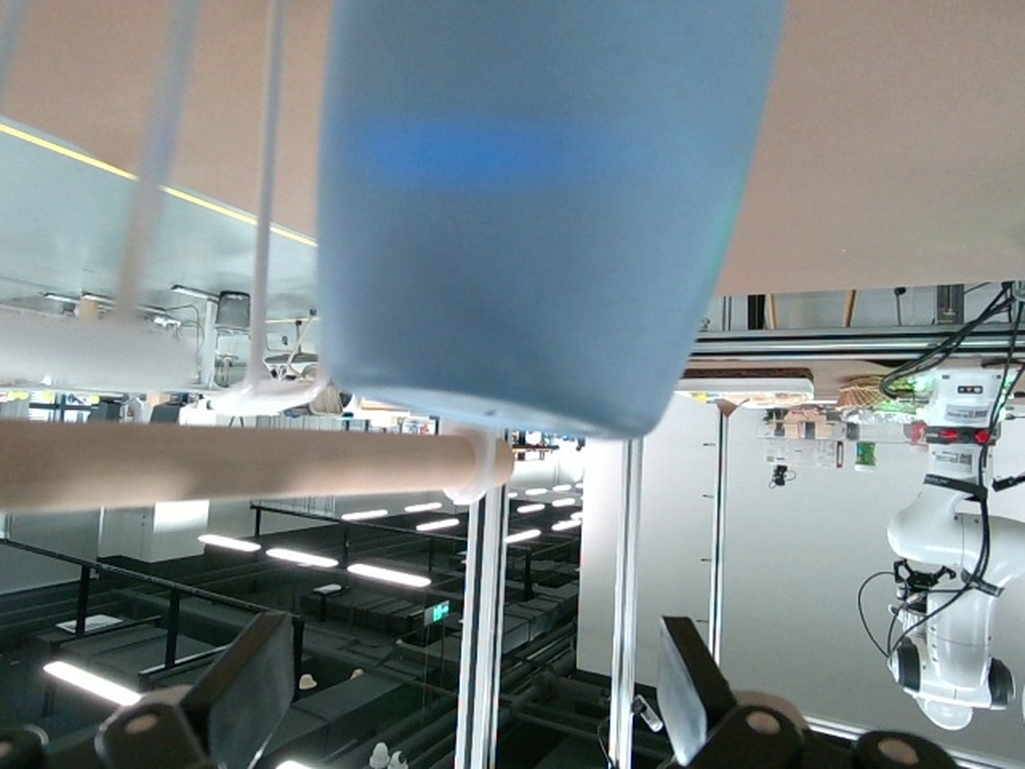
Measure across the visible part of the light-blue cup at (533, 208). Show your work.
True size ~ 7.4 cm
Endpoints: (320, 194), (733, 222)
Apparent size = sqrt((733 - 320)**2 + (222 - 194)**2) = 414 px
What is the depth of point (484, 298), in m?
0.096
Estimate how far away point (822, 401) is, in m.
1.680
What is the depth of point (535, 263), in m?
0.096
